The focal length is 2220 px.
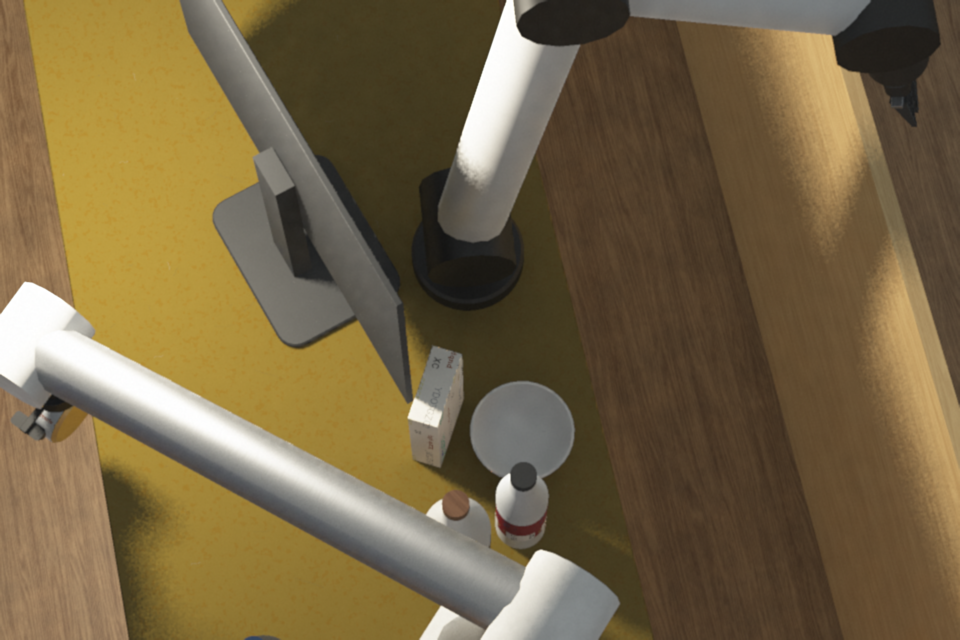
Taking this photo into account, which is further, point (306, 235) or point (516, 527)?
point (306, 235)

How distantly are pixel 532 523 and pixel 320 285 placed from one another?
43.4 centimetres

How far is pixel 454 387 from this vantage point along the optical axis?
2.58m

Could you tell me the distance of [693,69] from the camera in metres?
3.52

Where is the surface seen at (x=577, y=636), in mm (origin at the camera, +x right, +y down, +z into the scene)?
(87, 283, 1982)

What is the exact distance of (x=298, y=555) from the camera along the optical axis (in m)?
2.66

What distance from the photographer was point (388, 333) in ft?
7.93

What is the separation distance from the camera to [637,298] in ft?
11.25

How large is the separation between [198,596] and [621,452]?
35.59 inches

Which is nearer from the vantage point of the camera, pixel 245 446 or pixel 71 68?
pixel 245 446

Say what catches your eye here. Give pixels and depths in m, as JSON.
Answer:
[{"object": "bowl", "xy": [522, 428], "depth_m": 2.706}, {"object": "monitor", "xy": [293, 208], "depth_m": 2.570}]

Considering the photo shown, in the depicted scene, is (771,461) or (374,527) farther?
(771,461)

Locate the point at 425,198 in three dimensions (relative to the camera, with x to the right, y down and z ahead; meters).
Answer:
(-0.066, -0.146, 2.663)

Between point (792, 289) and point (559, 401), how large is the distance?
0.58m

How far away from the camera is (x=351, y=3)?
2.90 meters

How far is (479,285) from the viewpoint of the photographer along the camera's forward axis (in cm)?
270.8

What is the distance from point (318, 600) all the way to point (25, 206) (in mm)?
1114

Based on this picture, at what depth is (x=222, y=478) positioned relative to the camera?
2156 mm
